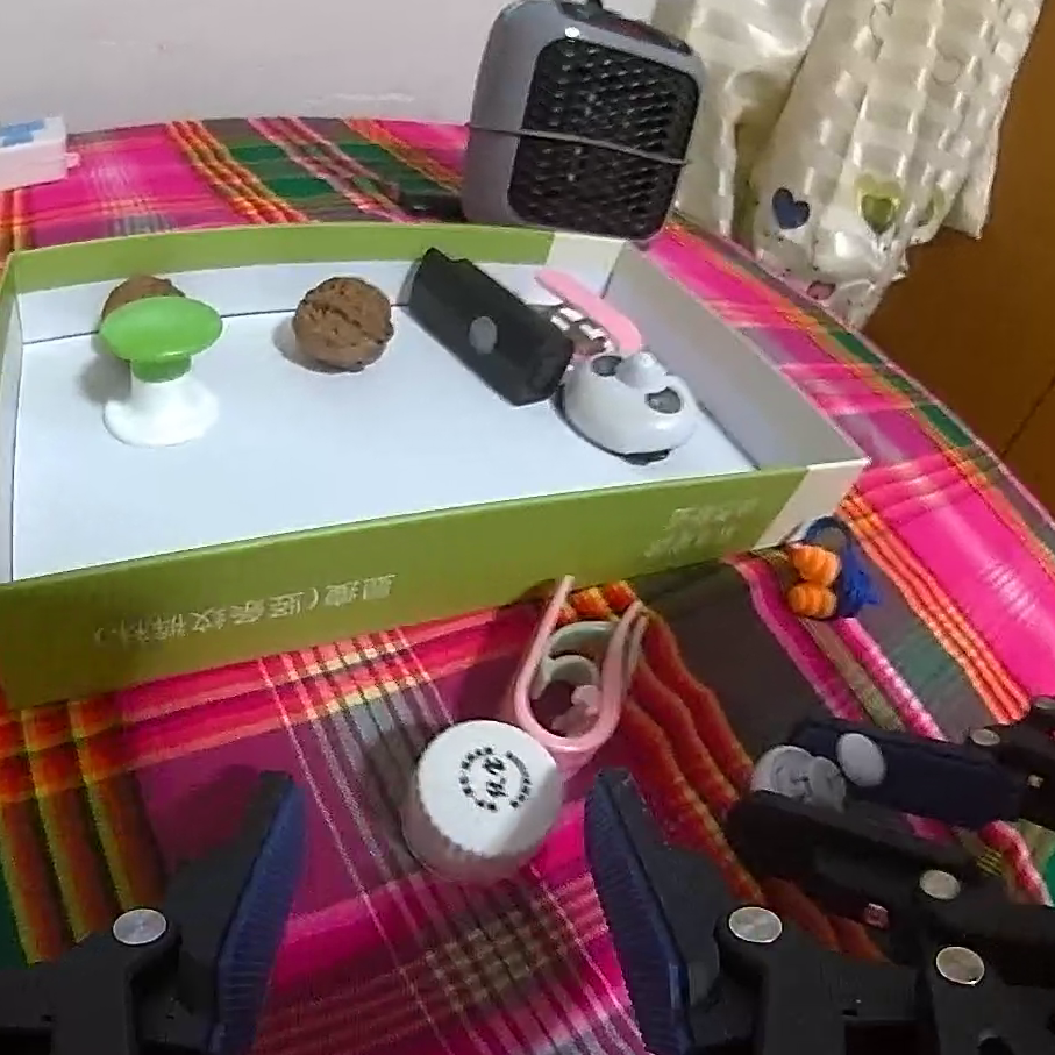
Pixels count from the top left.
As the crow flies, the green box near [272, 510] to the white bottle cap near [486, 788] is 3.6 inches.
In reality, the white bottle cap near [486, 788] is 1.0 inches wide.
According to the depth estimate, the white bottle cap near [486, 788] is 4.7 inches from the camera.
